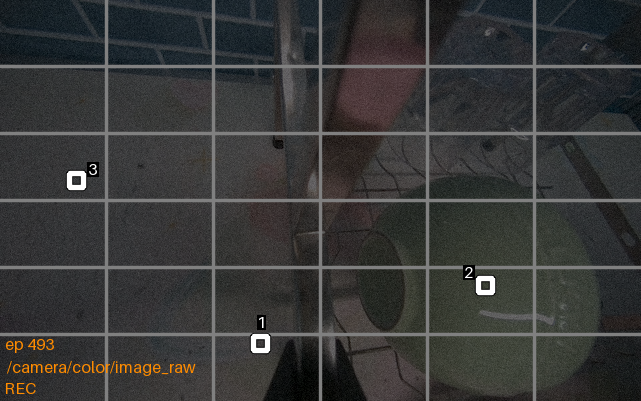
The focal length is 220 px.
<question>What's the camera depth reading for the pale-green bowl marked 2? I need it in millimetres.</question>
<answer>87</answer>
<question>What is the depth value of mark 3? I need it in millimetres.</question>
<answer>220</answer>
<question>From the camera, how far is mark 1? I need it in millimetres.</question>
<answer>194</answer>
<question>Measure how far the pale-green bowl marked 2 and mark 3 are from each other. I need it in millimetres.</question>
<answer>331</answer>
